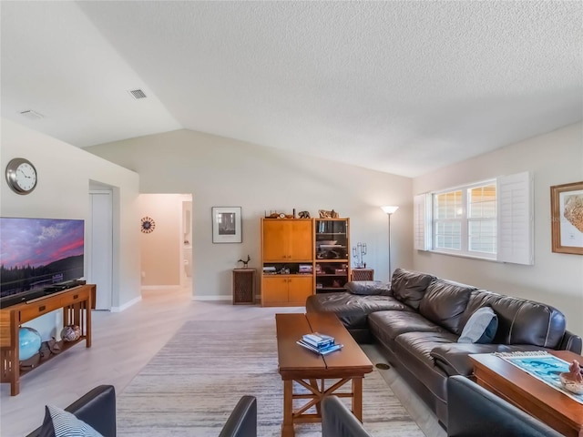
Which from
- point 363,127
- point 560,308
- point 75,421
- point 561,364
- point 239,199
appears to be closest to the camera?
point 75,421

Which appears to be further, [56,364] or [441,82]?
[56,364]

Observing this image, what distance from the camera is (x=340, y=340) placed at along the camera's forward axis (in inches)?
90.0

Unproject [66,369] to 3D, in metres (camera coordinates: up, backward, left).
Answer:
(-1.46, -2.82, 2.19)

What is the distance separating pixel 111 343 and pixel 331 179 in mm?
4284

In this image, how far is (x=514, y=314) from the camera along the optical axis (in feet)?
7.06

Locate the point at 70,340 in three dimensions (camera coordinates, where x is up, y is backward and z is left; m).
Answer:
(-1.32, -3.15, 2.39)

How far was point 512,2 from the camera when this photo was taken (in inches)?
61.7

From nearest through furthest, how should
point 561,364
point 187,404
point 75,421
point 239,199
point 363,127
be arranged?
point 75,421 → point 561,364 → point 187,404 → point 363,127 → point 239,199

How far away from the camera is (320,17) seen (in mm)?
1987

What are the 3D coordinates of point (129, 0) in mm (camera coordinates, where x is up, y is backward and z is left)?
(1660, -2211, 1230)

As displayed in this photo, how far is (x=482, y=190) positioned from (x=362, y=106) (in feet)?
7.19

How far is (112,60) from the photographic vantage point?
3121 mm

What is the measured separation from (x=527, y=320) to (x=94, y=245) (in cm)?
562

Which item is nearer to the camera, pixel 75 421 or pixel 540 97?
pixel 75 421

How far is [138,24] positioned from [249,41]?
3.14 feet

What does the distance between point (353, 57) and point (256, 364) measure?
289cm

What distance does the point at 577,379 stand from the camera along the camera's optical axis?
132 cm

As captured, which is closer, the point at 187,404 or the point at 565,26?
the point at 565,26

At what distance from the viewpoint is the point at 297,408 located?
2.23 metres

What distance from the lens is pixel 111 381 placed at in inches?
102

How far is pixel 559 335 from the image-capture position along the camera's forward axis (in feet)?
6.46

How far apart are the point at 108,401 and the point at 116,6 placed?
2761 millimetres
